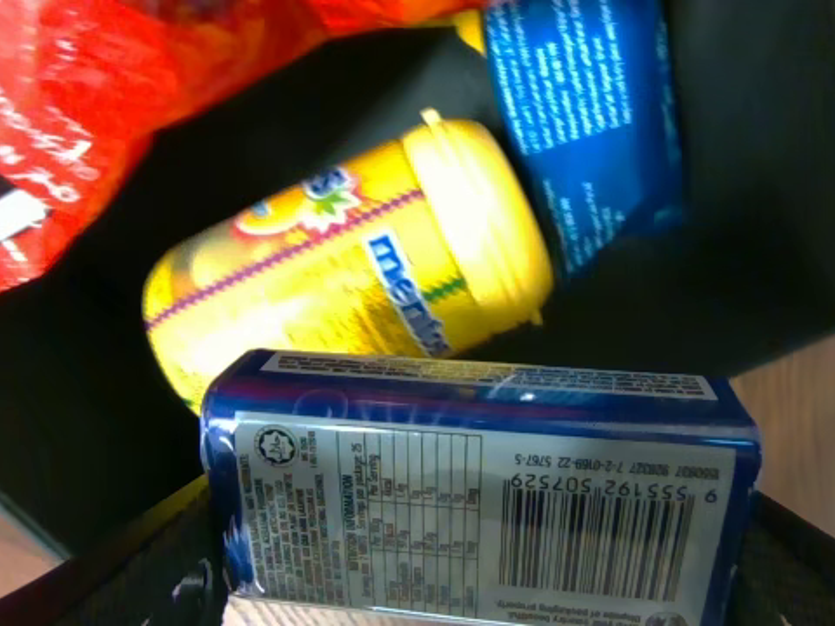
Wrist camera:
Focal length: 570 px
Operator: If the gripper travels 2 centimetres the way it's pointing, do its fingertips pass the point level with the lid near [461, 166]?
A: Yes B: No
Robot: B
Operator: If the gripper has to reach the blue packet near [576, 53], which way should it move vertically in the image, up or down?
A: up B: down
Robot: A
Operator: Hey, can you tell whether the gripper is left or right of the blue packet in this picture?
A: left B: right
Robot: A
Operator: fingertips past the blue packet after moving the gripper 9.4 centimetres forward?
A: Yes B: No
Robot: A
Operator: In the image, should the blue packet move up or down to reach the lid?
A: down B: up
Robot: A
